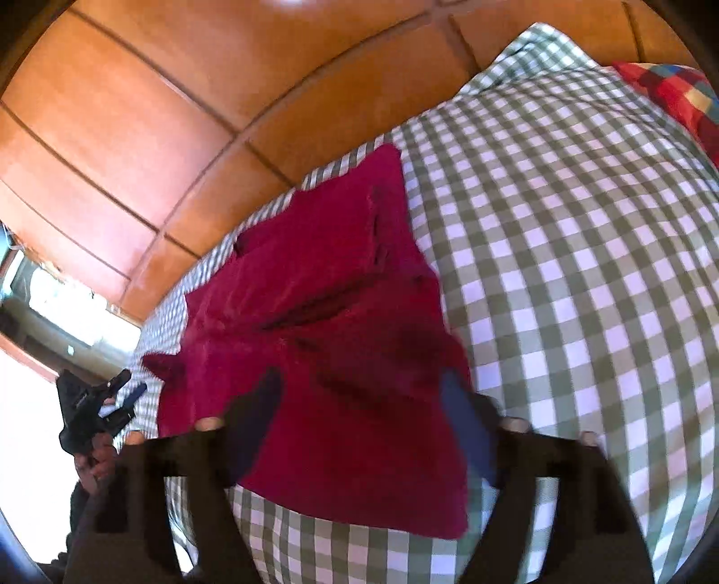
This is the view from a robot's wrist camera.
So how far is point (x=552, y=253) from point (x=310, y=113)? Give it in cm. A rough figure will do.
The direct distance between point (x=552, y=253) and point (x=310, y=113) works out to 40 cm.
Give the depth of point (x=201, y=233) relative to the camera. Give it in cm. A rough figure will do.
The z-distance from the camera to point (x=201, y=233) is 56 cm.
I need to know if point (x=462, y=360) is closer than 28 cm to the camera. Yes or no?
Yes
